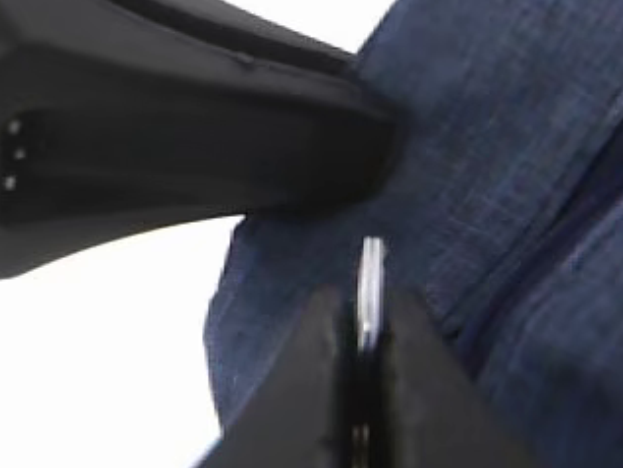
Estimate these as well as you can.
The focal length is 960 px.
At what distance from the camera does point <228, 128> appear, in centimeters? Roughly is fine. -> About 19 centimetres.
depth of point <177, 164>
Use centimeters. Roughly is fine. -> About 20 centimetres.
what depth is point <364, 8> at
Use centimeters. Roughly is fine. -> About 45 centimetres.
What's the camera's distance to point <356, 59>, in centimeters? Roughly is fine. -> About 20 centimetres.
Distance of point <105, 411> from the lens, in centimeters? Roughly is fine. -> About 41 centimetres.
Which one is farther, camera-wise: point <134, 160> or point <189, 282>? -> Point <189, 282>.
